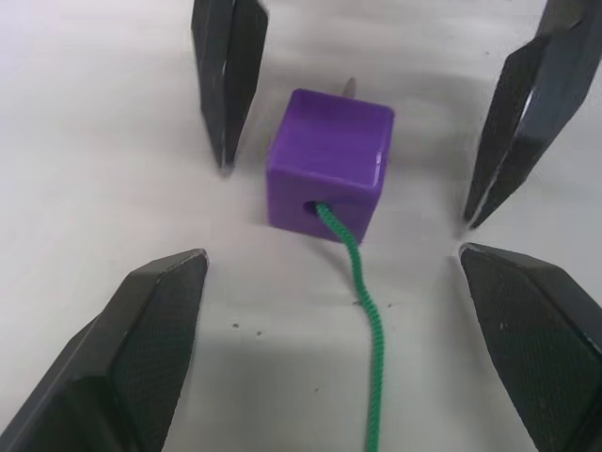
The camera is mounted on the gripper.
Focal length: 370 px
What's the depth to the surface at x=534, y=56? Maybe 0.088 m.
What depth does the camera see the surface at x=239, y=45 at? I'd say 0.100 m.
Distance of the surface at x=297, y=401 relative to the surface at x=557, y=277? approx 0.062 m
Any idea how far the surface at x=534, y=56 is from the surface at x=239, y=45? I'd say 0.075 m.
Tell me the distance between the camera and the surface at x=342, y=365. It's 0.091 m away.
